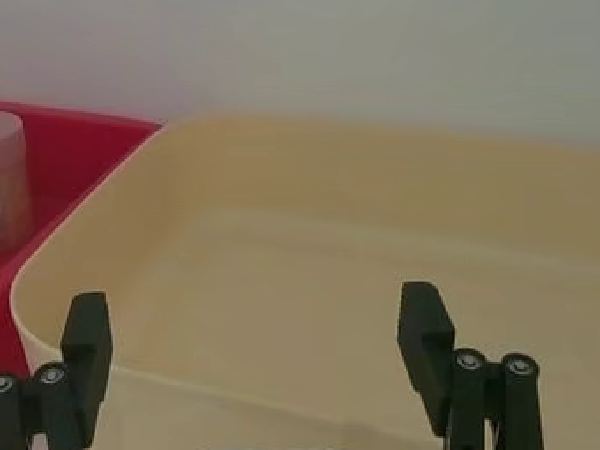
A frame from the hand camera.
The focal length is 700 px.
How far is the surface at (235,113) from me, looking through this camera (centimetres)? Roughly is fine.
45 cm
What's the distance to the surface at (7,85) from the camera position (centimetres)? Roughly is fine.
49 cm
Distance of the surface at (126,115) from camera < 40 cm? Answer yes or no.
no
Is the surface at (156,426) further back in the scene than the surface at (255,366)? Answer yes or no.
no
